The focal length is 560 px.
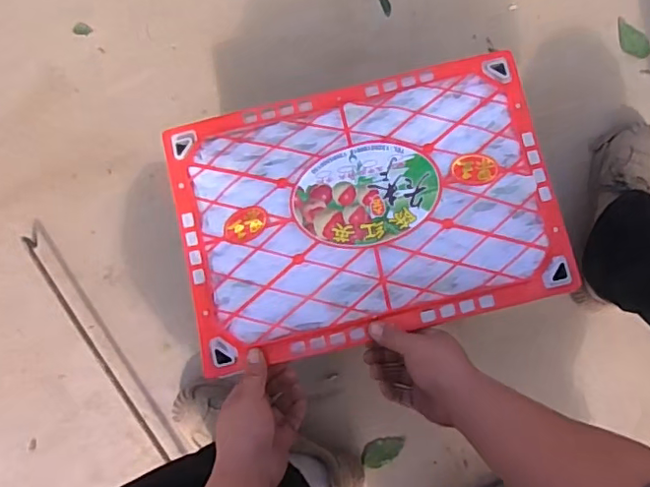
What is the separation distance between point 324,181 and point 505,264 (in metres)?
0.215

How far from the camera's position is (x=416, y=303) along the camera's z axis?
602 mm

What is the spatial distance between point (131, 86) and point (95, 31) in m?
0.114

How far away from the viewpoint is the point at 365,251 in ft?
1.947

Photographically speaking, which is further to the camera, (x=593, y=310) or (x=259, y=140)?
(x=593, y=310)

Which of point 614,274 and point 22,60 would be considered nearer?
point 614,274

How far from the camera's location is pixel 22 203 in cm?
88.6

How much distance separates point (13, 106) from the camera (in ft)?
2.992

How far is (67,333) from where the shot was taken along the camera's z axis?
2.786ft

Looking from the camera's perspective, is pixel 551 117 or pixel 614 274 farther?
pixel 551 117

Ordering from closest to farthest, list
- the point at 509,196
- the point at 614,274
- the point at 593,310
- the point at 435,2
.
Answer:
the point at 509,196 < the point at 614,274 < the point at 593,310 < the point at 435,2

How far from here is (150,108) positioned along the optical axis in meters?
0.914

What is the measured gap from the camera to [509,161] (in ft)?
1.966

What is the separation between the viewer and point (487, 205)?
1.939 feet

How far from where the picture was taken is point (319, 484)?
0.708m

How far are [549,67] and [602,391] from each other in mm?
491

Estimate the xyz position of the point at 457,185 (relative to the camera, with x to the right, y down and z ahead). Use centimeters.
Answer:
(14.4, -6.3, 59.4)

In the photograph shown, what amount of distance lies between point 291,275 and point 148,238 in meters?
0.377

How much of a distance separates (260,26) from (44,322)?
21.63 inches

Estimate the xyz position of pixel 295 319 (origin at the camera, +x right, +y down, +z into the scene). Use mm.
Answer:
(-30, 80, 601)

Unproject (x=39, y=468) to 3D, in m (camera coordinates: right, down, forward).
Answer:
(-0.411, 0.326, 0.855)

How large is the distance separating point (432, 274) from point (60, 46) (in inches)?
28.89

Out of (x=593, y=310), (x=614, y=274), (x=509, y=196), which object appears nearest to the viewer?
(x=509, y=196)
